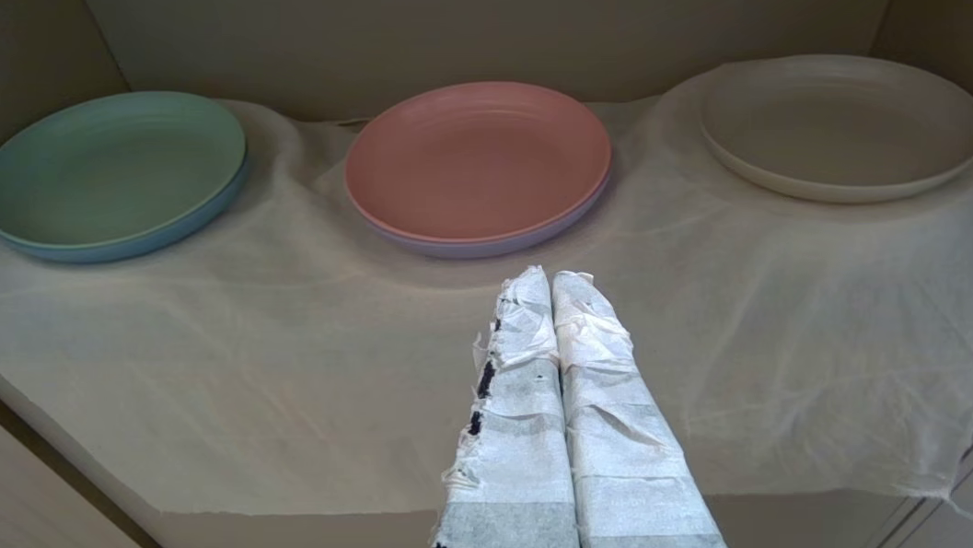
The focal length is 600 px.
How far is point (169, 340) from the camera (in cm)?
40.6
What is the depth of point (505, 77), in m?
0.625
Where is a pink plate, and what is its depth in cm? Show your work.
Position in the image: (479, 161)
Opposite edges: (346, 186), (612, 153)
Size in pixels = sqrt((612 - 346)^2 + (186 - 153)^2) = 268 px
Actual size ≈ 19.2 cm
Distance = focal length * actual size / size in pixels = 600 * 19.2 / 268 = 43.0 cm
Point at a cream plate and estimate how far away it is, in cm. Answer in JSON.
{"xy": [839, 122], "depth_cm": 48.4}
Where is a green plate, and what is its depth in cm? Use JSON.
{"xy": [110, 169], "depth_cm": 48.1}
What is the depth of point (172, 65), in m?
0.620
